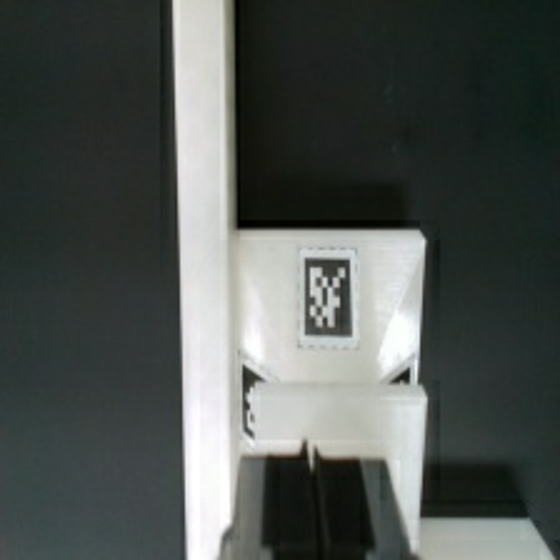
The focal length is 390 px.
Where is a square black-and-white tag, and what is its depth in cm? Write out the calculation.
Location: (328, 276)
Edge pixels: (301, 297), (356, 297)
Apparent size = 356 − 301 = 55 px
Physical size ≈ 2.4 cm
Distance from the camera = focal length × physical size ÷ apparent size = 390 × 2.4 ÷ 55 = 17.0 cm
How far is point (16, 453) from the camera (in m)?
0.204
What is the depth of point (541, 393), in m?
0.196
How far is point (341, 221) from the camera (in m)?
0.189
